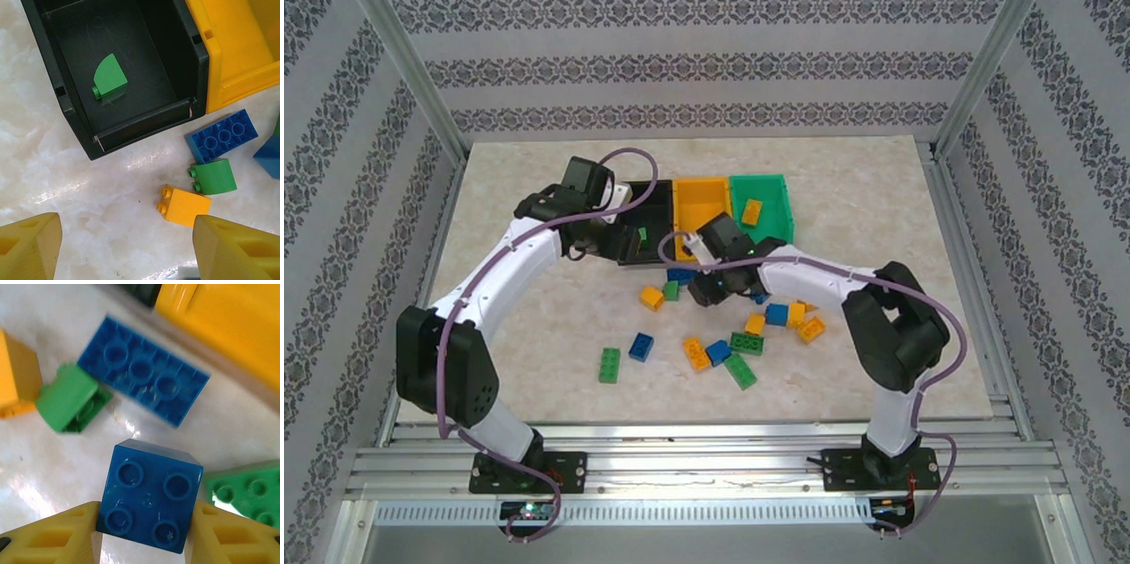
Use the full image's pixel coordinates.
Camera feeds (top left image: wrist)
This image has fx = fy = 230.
Which side would I find the black bin located at x=75, y=117 on relative to my fingers, left or right?
left

How far must I push the gripper forward so the fingertips line up with the black bin located at x=75, y=117?
10 centimetres in the pointing direction.

How far should the fingers shift up or down, in the wrist frame, to be in line with the black bin located at x=75, y=117?
You need 1 centimetre up.

